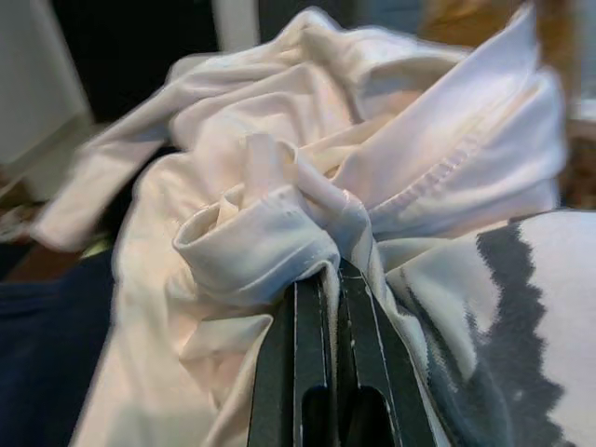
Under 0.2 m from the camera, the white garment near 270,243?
yep
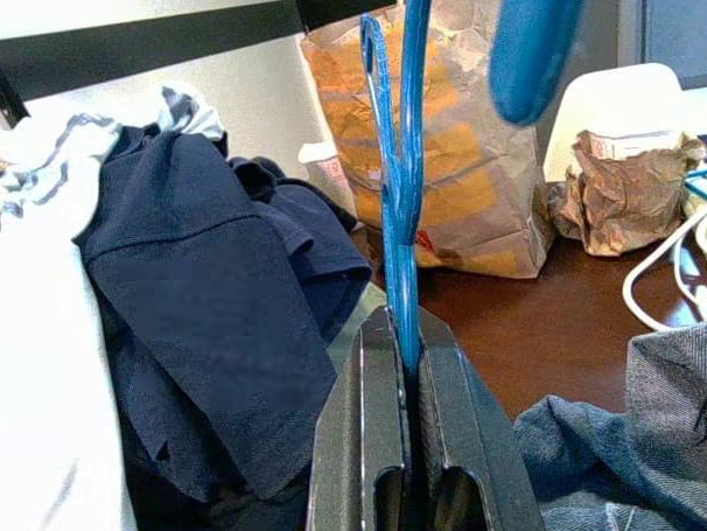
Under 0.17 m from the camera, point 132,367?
nope
